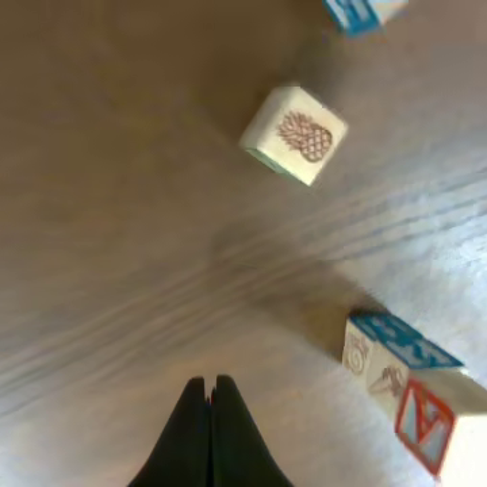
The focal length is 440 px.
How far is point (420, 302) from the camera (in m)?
0.25
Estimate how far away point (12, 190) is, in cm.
19.6
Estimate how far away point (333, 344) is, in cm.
24.9
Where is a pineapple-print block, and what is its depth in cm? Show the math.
Location: (296, 130)
Endpoints: (271, 166), (317, 101)
Apparent size = √((317 − 271)² + (166 − 101)²) = 80 px
Actual size ≈ 3.2 cm
Distance = focal length × actual size ÷ apparent size = 440 × 3.2 ÷ 80 = 17.6 cm
